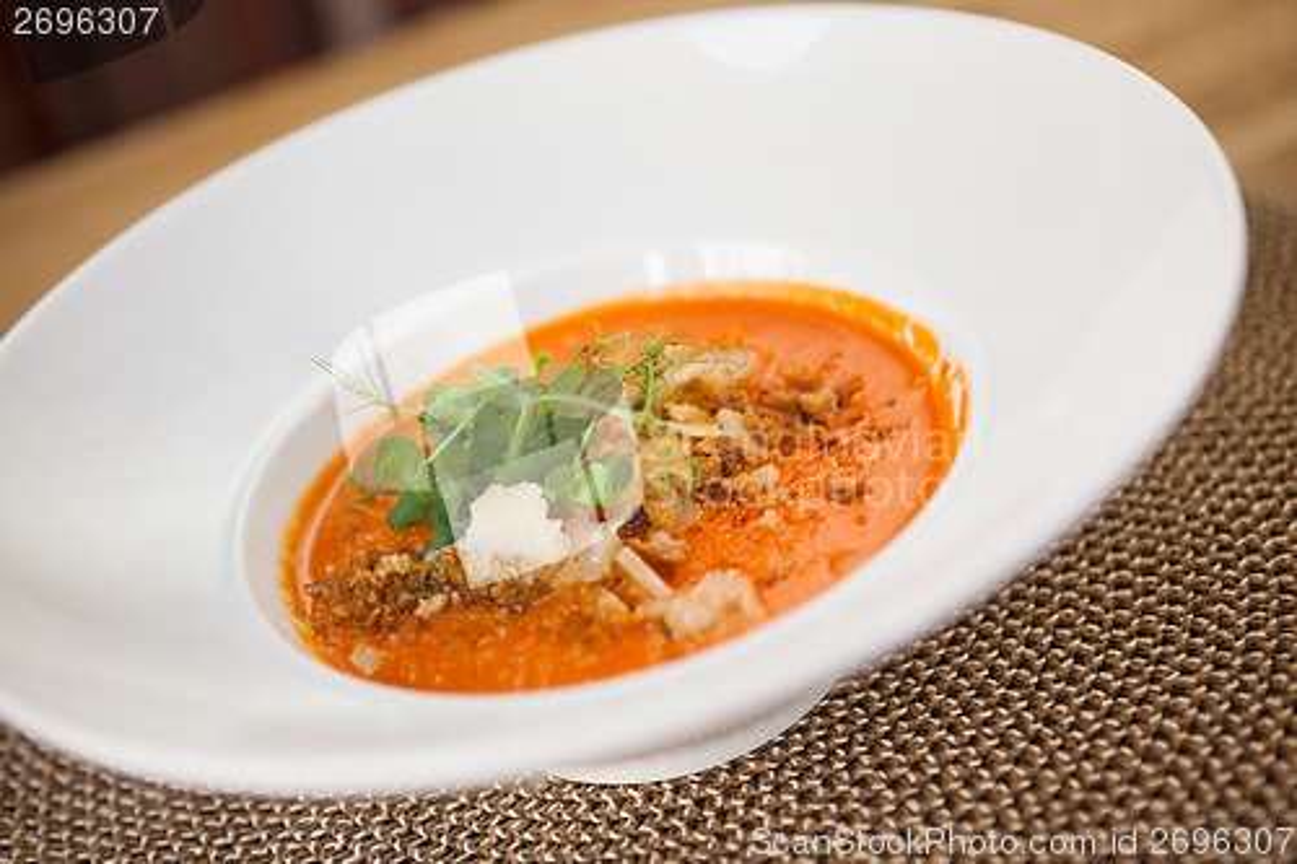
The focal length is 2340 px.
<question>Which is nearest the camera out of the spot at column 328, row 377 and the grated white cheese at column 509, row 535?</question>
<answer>The grated white cheese at column 509, row 535</answer>
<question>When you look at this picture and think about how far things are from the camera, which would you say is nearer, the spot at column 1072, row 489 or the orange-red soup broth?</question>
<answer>The spot at column 1072, row 489</answer>
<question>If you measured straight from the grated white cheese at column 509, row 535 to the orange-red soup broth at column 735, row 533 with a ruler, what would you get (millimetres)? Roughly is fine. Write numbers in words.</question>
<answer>Forty-one millimetres</answer>
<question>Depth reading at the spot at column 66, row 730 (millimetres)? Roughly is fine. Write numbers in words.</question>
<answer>Three hundred fifty-nine millimetres</answer>
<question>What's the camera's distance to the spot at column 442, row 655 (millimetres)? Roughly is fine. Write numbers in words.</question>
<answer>Four hundred twelve millimetres</answer>
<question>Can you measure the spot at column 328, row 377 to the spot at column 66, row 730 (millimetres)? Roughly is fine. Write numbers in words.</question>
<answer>One hundred thirty-four millimetres</answer>
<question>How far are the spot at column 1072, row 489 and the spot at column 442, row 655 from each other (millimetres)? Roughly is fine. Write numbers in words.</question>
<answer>One hundred twenty-two millimetres</answer>
